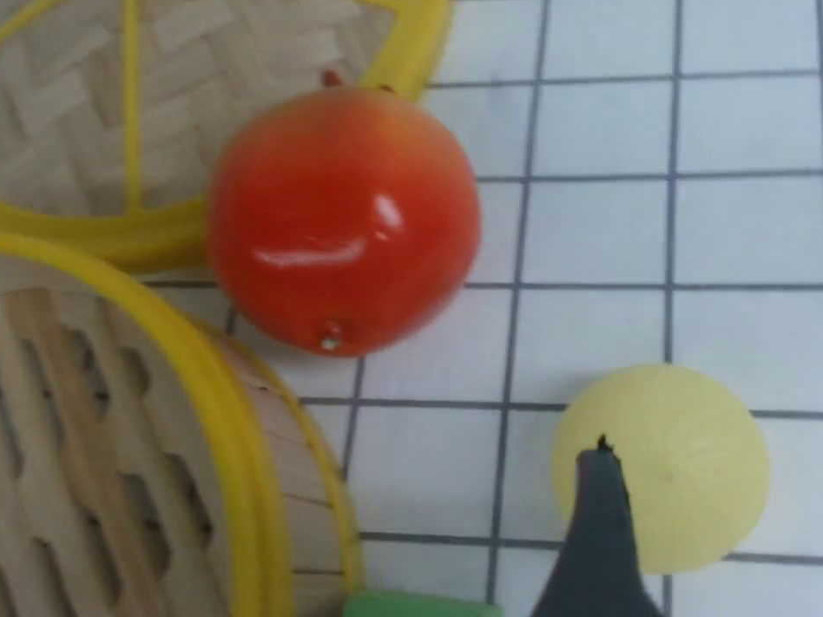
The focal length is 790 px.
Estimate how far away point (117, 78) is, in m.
0.281
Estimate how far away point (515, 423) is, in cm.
24.5
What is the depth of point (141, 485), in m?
0.237
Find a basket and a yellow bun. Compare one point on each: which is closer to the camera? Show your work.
Basket: at (126, 488), depth: about 23.4 cm
Yellow bun: at (677, 424), depth: about 20.1 cm
Compare the depths: 20.1 < 23.4
Answer: yellow bun
